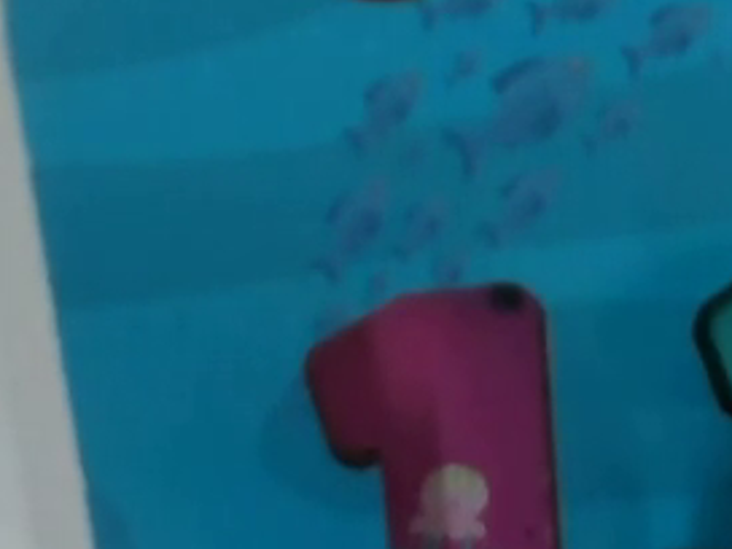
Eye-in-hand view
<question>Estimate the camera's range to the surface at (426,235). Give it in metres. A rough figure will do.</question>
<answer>0.11 metres.</answer>
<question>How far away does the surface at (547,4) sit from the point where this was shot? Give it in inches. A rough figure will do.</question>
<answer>4 inches.</answer>
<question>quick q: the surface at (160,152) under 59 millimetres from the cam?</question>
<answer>No.</answer>
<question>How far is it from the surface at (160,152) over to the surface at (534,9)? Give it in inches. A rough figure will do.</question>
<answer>1 inch.</answer>
